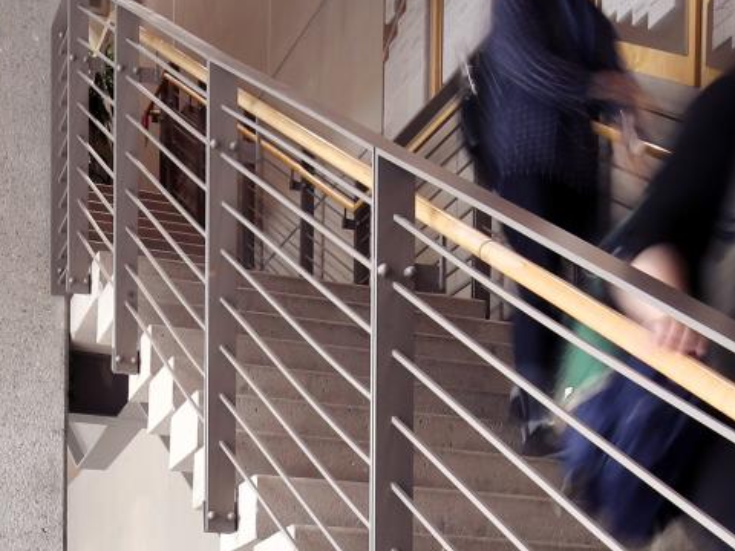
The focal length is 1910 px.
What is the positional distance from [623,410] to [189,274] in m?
2.57

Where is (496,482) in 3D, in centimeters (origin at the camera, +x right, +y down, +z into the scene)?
(27, 43, 400)

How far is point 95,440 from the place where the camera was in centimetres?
859

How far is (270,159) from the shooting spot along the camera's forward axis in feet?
26.8

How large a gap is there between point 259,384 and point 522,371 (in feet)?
2.91

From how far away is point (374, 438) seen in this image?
269 cm

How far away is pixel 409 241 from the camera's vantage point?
9.06 feet

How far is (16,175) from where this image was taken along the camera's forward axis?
208 inches

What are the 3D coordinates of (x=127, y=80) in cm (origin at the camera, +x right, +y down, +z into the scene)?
(-59, -48, 463)

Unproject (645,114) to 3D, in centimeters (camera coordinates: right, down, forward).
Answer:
(55, -32, 380)

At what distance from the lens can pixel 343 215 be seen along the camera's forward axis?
6784 millimetres

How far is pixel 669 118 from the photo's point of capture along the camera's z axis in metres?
4.18

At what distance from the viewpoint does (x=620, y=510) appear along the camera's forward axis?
2873 mm

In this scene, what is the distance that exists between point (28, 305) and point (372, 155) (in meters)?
2.62

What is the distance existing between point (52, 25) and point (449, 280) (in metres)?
1.65

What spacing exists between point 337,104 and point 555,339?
14.4 feet

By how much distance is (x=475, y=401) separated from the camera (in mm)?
4520
